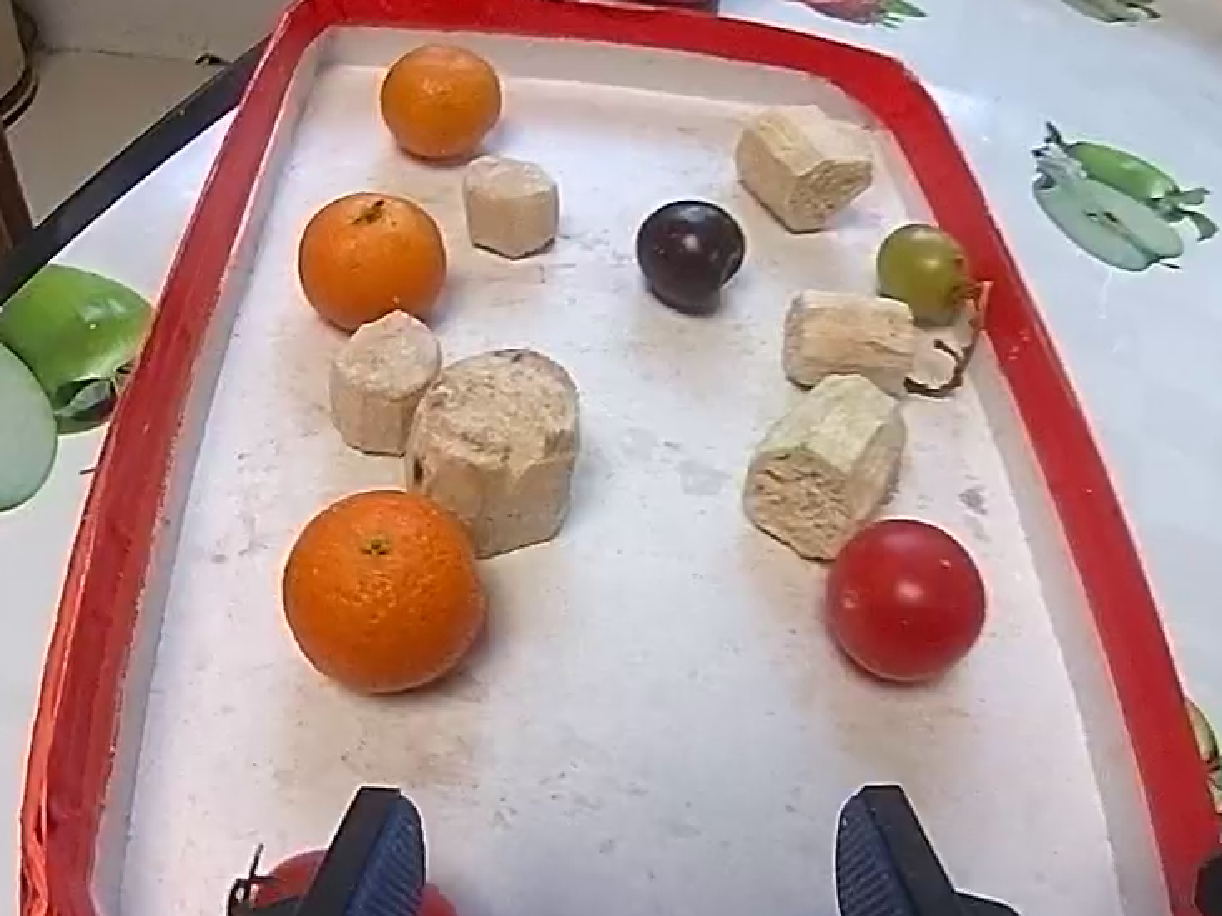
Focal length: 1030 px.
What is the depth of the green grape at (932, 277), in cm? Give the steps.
Real size ≈ 2.8 cm
Endpoints: (883, 239), (965, 302)
Apparent size = √((965 - 883)² + (302 - 239)²) = 103 px
Depth = focal length · real size / apparent size = 1030 · 2.8 / 103 = 28.0 cm
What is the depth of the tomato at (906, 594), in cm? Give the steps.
Real size ≈ 3.1 cm
Endpoints: (906, 519), (906, 680)
Apparent size = 680 - 519 = 161 px
Depth = focal length · real size / apparent size = 1030 · 3.1 / 161 = 19.8 cm
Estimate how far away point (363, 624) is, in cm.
16.6
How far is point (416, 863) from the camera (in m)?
0.119
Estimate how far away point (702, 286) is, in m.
0.249
